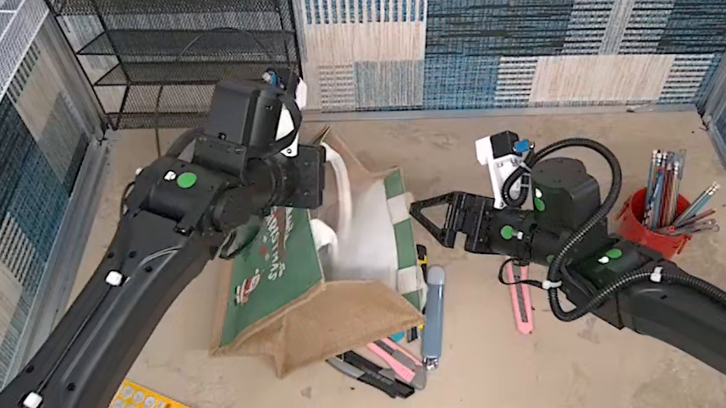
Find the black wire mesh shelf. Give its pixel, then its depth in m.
(146, 35), 1.124 m
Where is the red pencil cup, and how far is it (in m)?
(634, 218), 0.935 m
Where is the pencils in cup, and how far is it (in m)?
(664, 169), 0.948 m
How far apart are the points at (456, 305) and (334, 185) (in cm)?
28.1
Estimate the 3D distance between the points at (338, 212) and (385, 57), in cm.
40.7
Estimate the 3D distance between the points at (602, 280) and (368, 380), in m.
0.40
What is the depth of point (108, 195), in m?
1.13
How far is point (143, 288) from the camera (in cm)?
47.3
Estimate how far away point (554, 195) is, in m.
0.65
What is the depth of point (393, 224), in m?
0.91
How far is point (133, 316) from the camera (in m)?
0.46
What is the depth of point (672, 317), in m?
0.57
